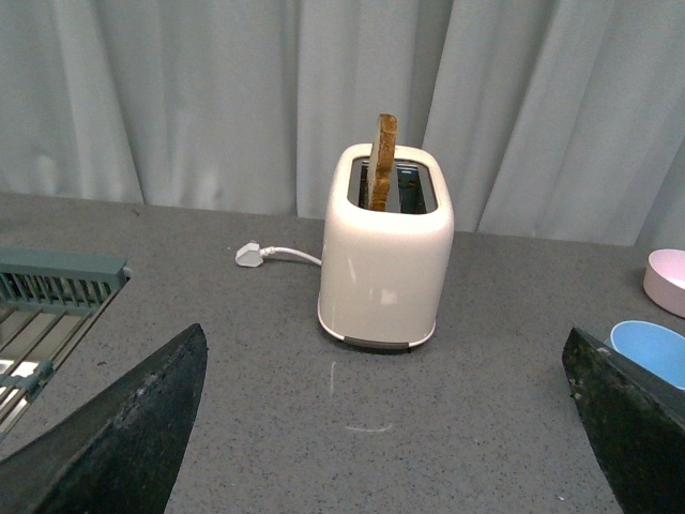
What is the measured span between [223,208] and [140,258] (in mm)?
177

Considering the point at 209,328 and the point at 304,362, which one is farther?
the point at 209,328

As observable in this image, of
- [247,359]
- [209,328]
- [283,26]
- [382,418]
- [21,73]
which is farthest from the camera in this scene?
[21,73]

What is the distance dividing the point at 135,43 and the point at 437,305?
0.545 meters

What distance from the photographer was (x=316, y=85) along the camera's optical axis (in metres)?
0.596

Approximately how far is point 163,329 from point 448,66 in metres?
0.486

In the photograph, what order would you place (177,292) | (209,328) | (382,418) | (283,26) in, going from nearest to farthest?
(382,418) → (209,328) → (177,292) → (283,26)

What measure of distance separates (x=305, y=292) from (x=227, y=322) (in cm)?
10.7

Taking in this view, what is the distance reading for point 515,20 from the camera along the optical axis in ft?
1.782

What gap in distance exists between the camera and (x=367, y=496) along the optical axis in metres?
0.343

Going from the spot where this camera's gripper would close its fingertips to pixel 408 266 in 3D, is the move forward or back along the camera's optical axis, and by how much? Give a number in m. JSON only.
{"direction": "forward", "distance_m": 0.300}

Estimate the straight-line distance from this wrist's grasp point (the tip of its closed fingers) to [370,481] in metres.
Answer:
0.299

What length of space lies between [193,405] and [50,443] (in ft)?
0.100

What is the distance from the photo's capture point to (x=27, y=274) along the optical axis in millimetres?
570

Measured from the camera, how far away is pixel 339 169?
1.546 feet

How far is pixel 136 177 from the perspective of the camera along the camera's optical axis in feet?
2.310

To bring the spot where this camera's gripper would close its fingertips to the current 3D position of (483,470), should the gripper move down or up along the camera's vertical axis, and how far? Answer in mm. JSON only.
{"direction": "down", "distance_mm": 158}

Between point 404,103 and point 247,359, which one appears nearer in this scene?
point 247,359

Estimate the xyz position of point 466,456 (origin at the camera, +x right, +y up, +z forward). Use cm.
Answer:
(11.0, -17.2, 37.7)

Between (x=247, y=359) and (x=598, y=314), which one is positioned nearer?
(x=247, y=359)

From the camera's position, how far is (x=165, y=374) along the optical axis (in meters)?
0.080

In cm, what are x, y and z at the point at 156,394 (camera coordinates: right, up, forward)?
(-3.3, -2.4, 7.7)

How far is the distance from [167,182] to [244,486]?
533mm

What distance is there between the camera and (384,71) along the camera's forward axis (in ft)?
1.889

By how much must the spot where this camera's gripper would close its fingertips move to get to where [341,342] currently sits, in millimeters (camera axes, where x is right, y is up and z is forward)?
(-9, -68, 382)

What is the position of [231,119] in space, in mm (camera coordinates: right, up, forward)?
(-165, 214, 635)

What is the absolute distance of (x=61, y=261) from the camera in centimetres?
57.0
